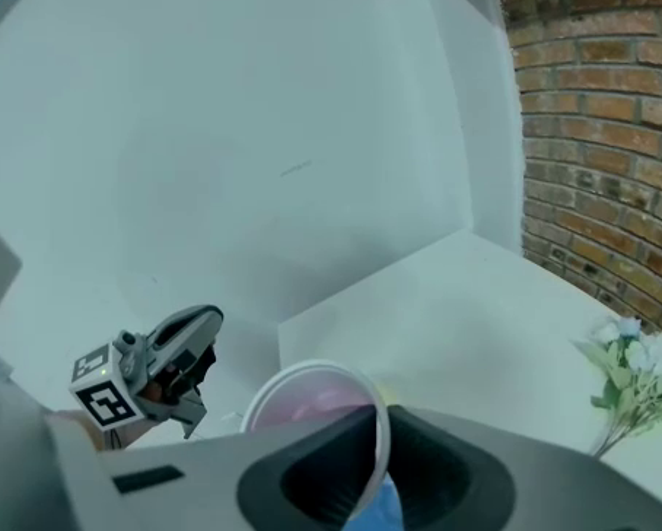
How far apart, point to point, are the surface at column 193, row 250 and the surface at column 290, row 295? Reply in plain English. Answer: I get 293 millimetres.
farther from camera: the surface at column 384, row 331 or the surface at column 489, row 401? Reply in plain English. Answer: The surface at column 384, row 331 is further away.
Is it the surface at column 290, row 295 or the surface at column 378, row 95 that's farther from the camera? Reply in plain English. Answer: The surface at column 290, row 295, it's more distant.
